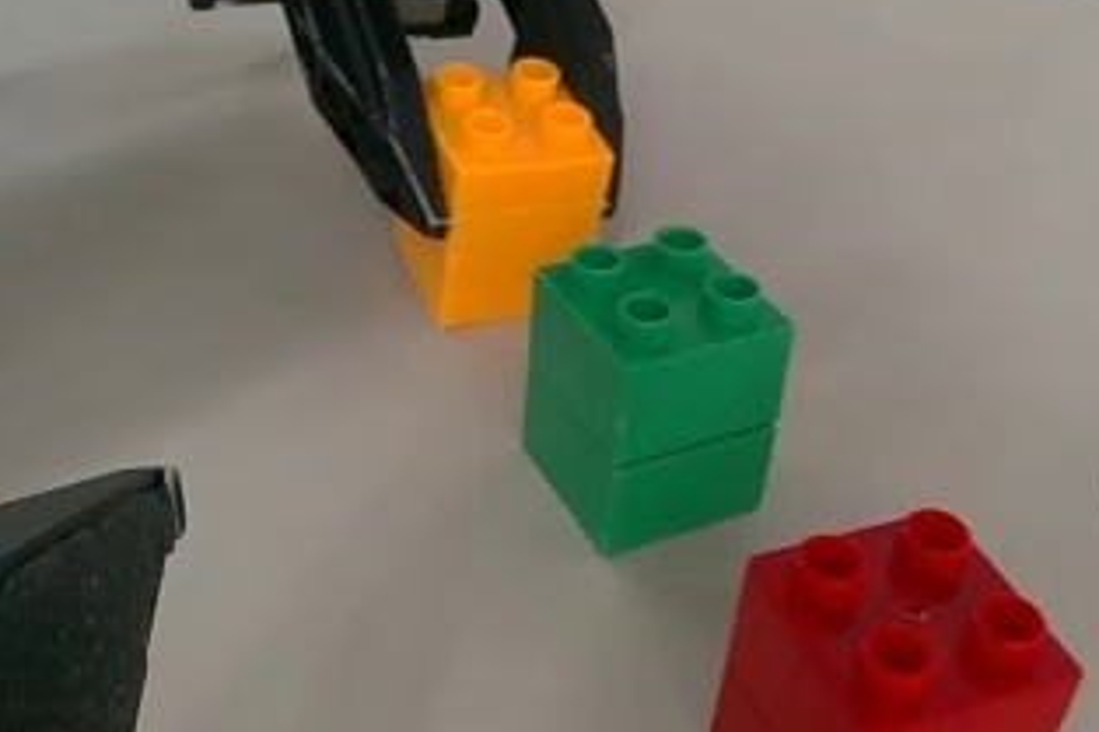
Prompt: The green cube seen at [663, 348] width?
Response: To grasp the green cube seen at [663, 348], the gripper must open about 4.4cm.

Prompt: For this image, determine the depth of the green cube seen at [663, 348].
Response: The range from the camera to the green cube seen at [663, 348] is 21.5cm.

